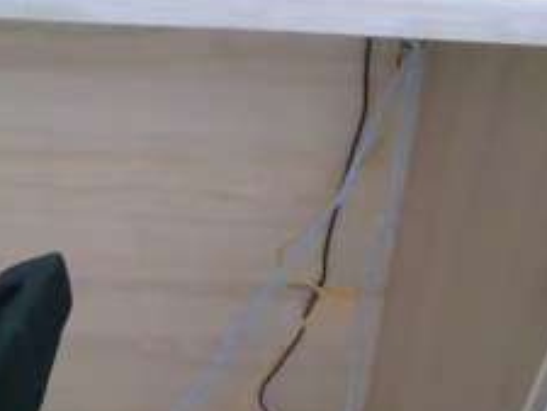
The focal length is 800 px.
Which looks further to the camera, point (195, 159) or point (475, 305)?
point (195, 159)

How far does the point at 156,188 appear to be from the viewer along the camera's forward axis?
0.924 metres

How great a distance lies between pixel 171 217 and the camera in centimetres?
94.9

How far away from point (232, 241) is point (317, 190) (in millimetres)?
128

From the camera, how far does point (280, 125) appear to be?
861mm

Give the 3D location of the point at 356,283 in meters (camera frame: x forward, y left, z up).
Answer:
(0.996, -0.104, -0.099)

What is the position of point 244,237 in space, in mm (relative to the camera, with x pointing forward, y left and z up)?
(963, 34, -40)

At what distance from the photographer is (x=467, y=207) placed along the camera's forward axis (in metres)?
0.609

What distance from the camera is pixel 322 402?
115.2cm

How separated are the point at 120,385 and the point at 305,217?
0.417 m

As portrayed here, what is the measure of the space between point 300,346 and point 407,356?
0.891 feet

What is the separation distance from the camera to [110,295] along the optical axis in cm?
103.9

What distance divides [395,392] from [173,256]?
316mm

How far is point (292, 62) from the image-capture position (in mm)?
815

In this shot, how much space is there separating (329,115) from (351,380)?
440 millimetres

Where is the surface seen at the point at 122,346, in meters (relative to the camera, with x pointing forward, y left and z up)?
(1.102, 0.207, -0.196)

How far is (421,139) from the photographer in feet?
2.646

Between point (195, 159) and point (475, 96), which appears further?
point (195, 159)

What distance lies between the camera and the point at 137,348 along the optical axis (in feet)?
3.609

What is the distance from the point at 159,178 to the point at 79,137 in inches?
3.74
